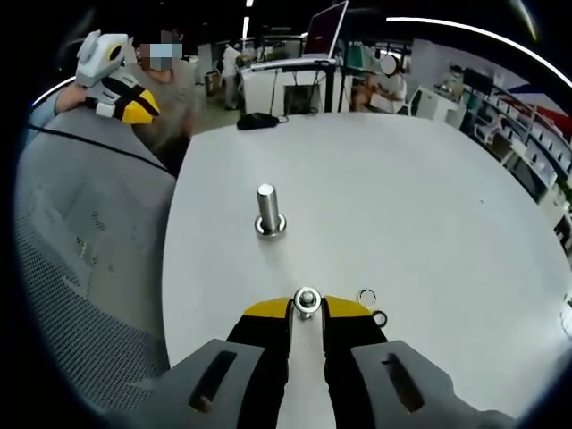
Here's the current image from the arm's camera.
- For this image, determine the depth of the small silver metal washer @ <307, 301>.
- approximately 12.3 cm
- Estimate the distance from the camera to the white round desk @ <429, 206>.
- approximately 26.3 cm
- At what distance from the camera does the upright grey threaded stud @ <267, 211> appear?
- approximately 19.0 cm
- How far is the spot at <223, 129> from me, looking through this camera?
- approximately 46.7 cm
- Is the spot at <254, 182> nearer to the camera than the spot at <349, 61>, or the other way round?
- the spot at <254, 182>
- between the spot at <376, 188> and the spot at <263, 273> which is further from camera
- the spot at <376, 188>
